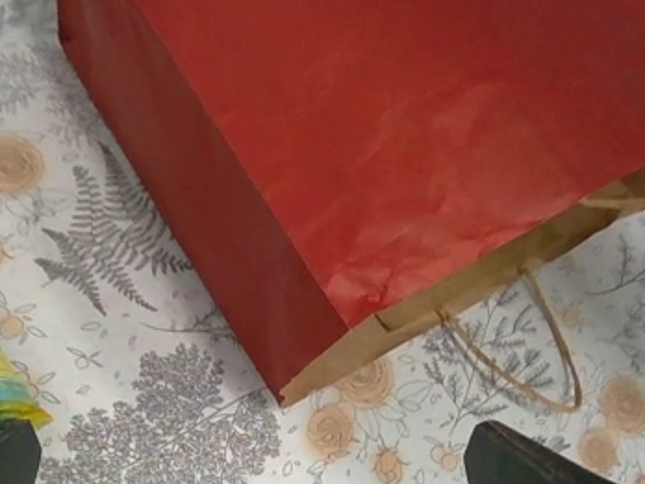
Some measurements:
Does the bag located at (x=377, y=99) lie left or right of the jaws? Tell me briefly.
My answer: right.
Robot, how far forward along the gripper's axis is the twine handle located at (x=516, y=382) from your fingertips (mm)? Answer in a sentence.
That'd be 185 mm.
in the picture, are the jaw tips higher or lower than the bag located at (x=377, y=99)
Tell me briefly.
In the picture, the jaw tips appear lower than the bag located at (x=377, y=99).
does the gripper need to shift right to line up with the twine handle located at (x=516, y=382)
Yes
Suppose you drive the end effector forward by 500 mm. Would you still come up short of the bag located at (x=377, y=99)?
No
